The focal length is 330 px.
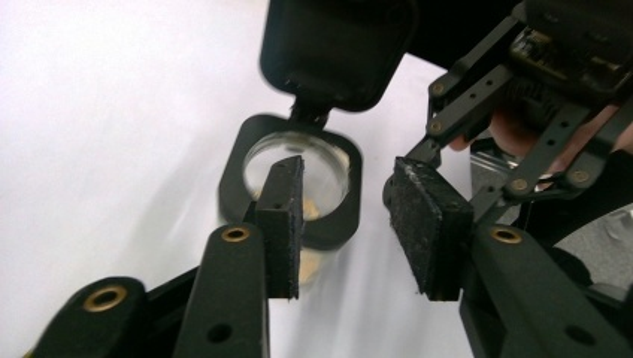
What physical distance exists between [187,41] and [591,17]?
0.32m

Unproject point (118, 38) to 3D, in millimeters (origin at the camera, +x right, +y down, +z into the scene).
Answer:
(-187, -134, 304)

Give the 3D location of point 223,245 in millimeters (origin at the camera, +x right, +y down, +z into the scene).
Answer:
(-21, 15, 72)

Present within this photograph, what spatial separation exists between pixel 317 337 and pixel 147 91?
0.794 feet

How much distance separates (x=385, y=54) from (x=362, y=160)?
59 mm

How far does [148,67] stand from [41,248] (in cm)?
17.6

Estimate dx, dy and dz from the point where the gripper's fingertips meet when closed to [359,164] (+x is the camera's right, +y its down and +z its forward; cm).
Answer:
(1.5, -1.0, 7.7)

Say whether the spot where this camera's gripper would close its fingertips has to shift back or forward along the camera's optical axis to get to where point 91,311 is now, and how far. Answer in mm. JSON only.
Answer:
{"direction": "back", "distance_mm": 56}

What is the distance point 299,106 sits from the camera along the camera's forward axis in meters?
0.20

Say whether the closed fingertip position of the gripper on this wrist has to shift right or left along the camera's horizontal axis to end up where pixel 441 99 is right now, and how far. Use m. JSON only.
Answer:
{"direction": "right", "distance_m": 0.059}

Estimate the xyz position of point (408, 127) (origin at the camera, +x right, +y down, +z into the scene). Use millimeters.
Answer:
(97, -55, 344)

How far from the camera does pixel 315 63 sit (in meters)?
0.18

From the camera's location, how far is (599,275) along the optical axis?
1.21m

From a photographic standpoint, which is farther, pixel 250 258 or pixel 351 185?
pixel 351 185

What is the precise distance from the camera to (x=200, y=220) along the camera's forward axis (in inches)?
9.10

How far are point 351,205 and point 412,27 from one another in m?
0.09

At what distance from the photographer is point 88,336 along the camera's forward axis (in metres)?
0.05

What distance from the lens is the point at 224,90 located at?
30.5cm

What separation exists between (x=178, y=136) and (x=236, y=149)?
116 millimetres

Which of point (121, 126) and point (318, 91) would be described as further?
point (121, 126)

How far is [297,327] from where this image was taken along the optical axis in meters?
0.21

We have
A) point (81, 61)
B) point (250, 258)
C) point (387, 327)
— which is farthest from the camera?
point (81, 61)

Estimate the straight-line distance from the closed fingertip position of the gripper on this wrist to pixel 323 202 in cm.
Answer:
6.8

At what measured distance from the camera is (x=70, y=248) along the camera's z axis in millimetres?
199

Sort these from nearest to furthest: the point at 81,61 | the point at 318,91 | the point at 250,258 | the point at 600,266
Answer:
1. the point at 250,258
2. the point at 318,91
3. the point at 81,61
4. the point at 600,266

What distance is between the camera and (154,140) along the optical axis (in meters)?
0.26

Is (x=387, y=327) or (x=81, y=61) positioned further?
(x=81, y=61)
